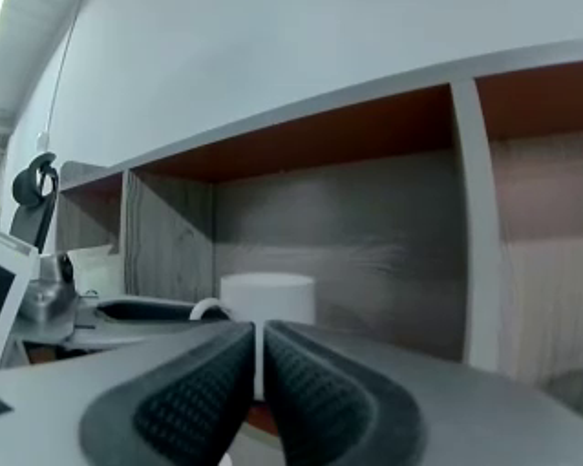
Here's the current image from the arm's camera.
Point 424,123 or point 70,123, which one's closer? point 424,123
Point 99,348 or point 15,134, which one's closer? point 99,348
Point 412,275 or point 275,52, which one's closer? point 412,275
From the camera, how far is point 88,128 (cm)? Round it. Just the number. 68
